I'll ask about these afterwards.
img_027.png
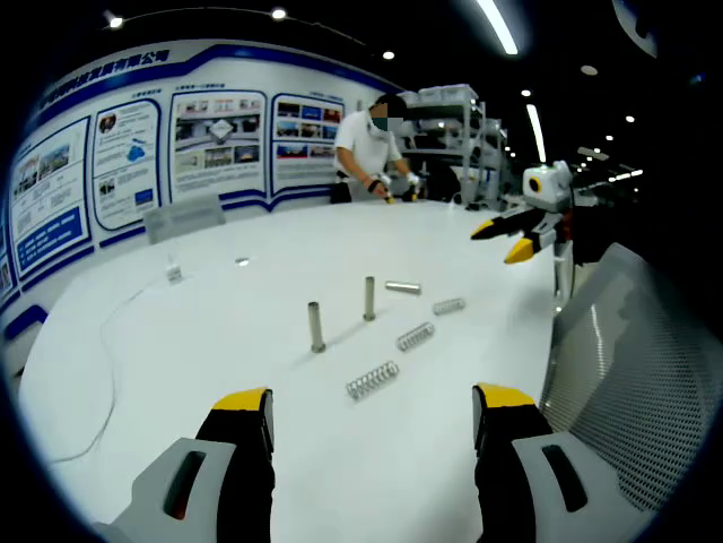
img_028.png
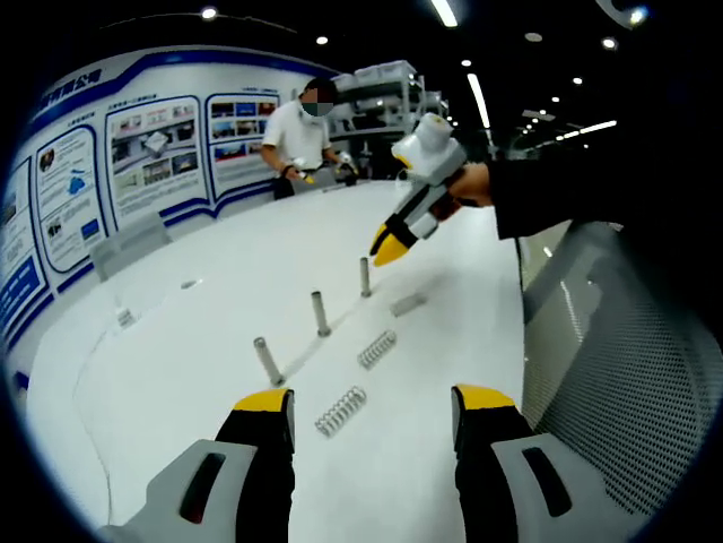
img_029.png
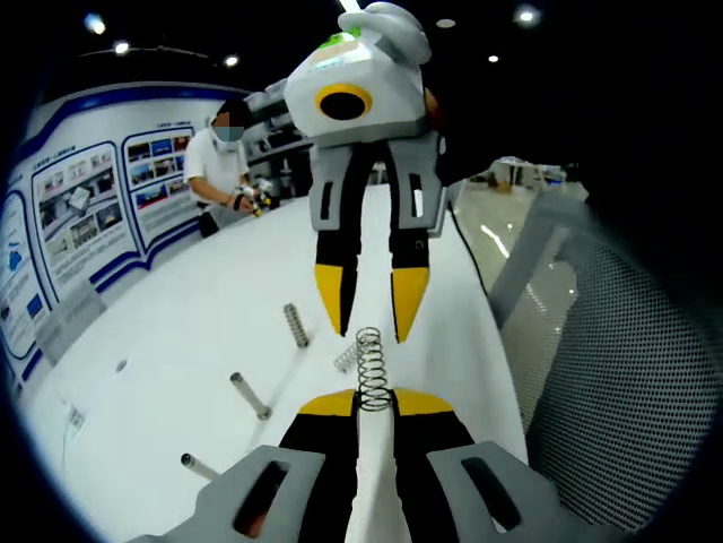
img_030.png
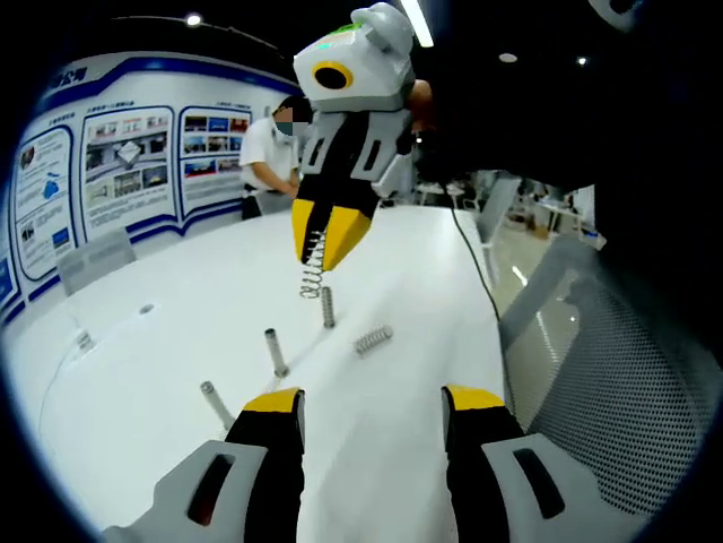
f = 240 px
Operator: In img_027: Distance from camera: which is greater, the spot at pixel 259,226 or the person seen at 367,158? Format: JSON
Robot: {"value": "person seen at 367,158"}
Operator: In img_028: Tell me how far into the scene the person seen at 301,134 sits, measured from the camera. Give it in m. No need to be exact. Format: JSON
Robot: {"value_m": 1.28}
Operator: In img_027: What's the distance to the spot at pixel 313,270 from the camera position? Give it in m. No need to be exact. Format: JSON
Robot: {"value_m": 0.45}
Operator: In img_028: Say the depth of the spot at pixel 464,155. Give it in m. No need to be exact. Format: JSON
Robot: {"value_m": 0.24}
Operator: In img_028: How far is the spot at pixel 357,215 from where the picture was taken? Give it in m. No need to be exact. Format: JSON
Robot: {"value_m": 0.78}
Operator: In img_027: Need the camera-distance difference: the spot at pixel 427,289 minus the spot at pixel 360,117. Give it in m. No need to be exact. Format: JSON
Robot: {"value_m": -0.90}
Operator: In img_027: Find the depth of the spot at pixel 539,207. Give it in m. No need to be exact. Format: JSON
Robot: {"value_m": 0.30}
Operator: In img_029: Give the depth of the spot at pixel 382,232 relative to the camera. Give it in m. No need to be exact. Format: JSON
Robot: {"value_m": 0.61}
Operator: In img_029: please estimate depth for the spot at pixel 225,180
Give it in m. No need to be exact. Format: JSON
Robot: {"value_m": 1.18}
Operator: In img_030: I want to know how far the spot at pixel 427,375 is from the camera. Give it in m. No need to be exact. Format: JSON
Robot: {"value_m": 0.24}
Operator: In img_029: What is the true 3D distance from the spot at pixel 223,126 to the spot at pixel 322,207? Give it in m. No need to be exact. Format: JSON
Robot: {"value_m": 1.42}
